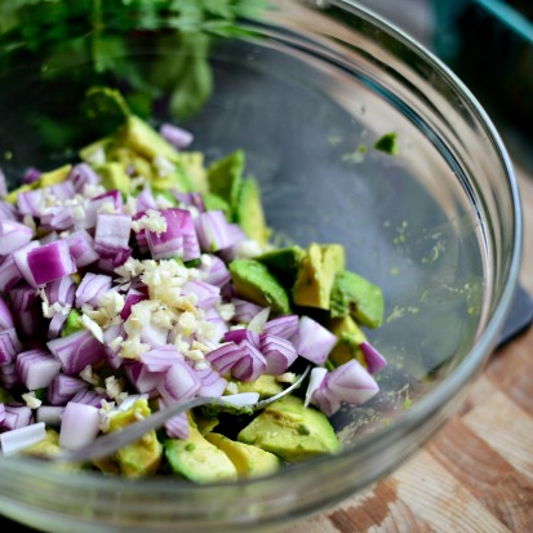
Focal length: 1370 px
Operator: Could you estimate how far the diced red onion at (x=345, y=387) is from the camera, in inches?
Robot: 17.2 inches
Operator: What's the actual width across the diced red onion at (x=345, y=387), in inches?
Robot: 0.5 inches
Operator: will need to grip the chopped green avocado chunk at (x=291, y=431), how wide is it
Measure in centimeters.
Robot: 1.9 centimeters
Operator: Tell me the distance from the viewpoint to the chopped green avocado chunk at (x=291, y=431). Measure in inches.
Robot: 16.4 inches
